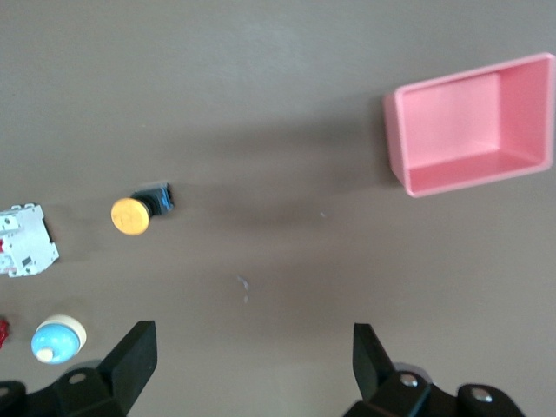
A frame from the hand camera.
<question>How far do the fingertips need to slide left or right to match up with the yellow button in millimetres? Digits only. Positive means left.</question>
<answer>139</answer>
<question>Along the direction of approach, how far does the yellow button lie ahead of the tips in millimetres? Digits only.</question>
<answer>182</answer>
